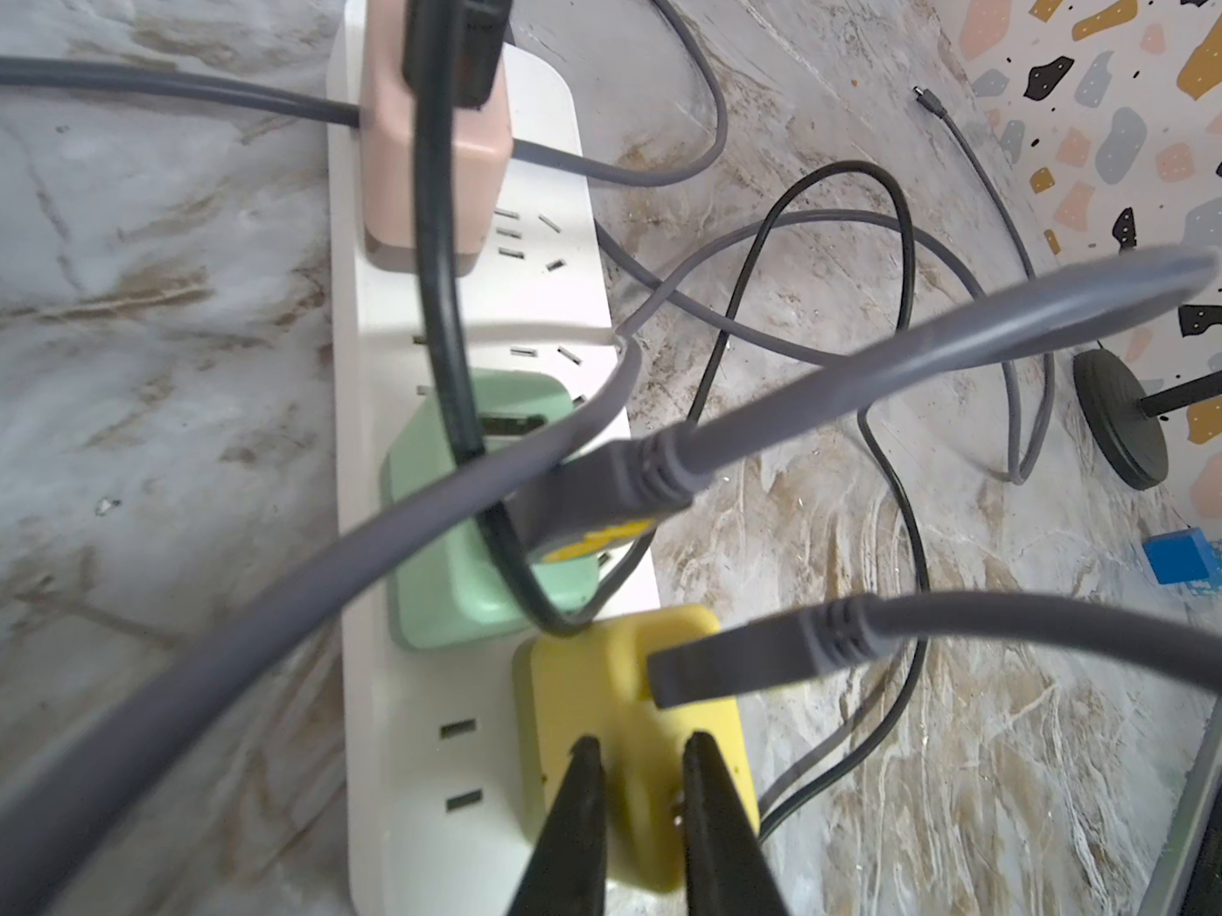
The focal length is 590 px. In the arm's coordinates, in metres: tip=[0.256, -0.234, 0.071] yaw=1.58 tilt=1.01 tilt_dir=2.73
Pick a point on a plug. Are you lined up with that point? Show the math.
Plug: at (727, 660)
Spot straight below the gripper: (640, 767)
Gap right in the picture ≈ -0.001 m
Gap up in the picture ≈ 0.013 m
Picture right, in the arm's axes = (cos(yaw), sin(yaw)) = (cos(1.58), sin(1.58)) = (-0.009, 1.000)
Picture up, in the arm's axes = (-sin(yaw), cos(yaw)) = (-1.000, -0.009)
Move = gap right × picture right + gap up × picture up = -0.001 × (-0.009, 1.000) + 0.013 × (-1.000, -0.009) = (-0.013, -0.001) m
Target = tip + move = (0.256, -0.234) + (-0.013, -0.001) = (0.243, -0.235) m
Distance to move = √((-0.013)² + (-0.001)²) = 0.013 m
Lined up (within 0.02 m)? 0.013 < 0.02, so yes
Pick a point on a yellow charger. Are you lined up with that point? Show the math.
Yellow charger: at (591, 687)
Spot straight below the gripper: (640, 767)
Gap right in the picture ≈ -0.006 m
Gap up in the picture ≈ 0.011 m
Picture right, in the arm's axes = (cos(yaw), sin(yaw)) = (cos(1.58), sin(1.58)) = (-0.009, 1.000)
Picture up, in the arm's axes = (-sin(yaw), cos(yaw)) = (-1.000, -0.009)
Move = gap right × picture right + gap up × picture up = -0.006 × (-0.009, 1.000) + 0.011 × (-1.000, -0.009) = (-0.011, -0.006) m
Target = tip + move = (0.256, -0.234) + (-0.011, -0.006) = (0.245, -0.240) m
Distance to move = √((-0.011)² + (-0.006)²) = 0.013 m
Lined up (within 0.02 m)? 0.013 < 0.02, so yes
